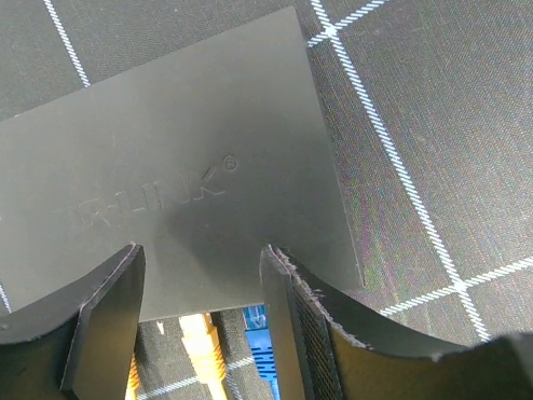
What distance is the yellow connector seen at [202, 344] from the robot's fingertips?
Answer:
about 1.9 in
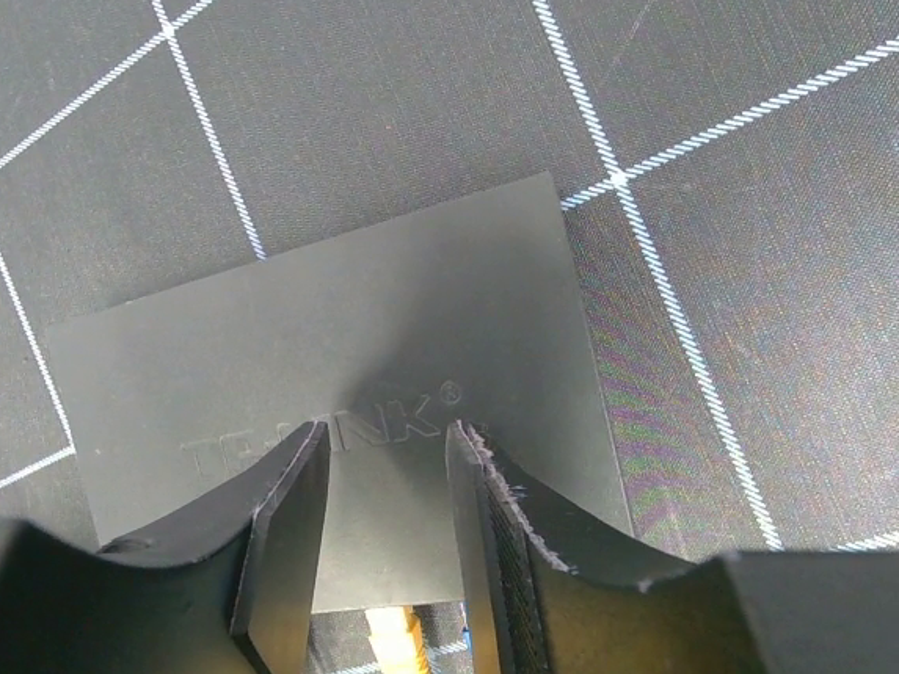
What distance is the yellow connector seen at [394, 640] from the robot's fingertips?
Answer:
about 2.7 in
